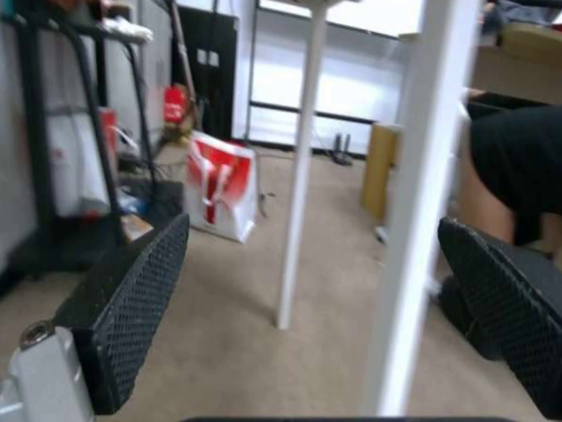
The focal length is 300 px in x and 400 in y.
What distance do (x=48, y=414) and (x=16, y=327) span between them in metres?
1.012

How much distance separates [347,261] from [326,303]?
0.319 m

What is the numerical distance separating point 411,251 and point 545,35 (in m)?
0.966

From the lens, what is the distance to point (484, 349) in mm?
941

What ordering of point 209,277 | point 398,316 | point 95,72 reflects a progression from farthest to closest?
point 95,72 > point 209,277 > point 398,316

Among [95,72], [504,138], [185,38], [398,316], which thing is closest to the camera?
[398,316]

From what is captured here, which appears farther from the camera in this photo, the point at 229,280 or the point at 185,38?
the point at 185,38

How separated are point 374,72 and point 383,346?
3.065 m

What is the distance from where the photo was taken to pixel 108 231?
3.582 feet

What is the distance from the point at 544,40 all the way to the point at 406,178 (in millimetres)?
980

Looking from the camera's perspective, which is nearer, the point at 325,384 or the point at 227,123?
the point at 325,384

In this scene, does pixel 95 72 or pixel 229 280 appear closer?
pixel 229 280

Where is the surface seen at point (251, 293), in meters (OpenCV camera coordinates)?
(-0.107, 0.221, 1.073)

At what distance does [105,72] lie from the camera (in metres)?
1.327

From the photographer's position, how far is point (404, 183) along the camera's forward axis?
290 mm

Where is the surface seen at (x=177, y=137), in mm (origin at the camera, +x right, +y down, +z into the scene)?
(-853, -452, 2498)

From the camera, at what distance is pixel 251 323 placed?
0.946 meters

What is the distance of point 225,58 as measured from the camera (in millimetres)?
2672

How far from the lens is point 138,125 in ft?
6.107

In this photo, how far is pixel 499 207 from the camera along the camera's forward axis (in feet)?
2.683

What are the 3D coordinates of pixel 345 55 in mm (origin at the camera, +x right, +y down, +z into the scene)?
(625, -1133, 2943)

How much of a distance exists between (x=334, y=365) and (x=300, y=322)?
16.7cm

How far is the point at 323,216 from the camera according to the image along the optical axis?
1.770 m
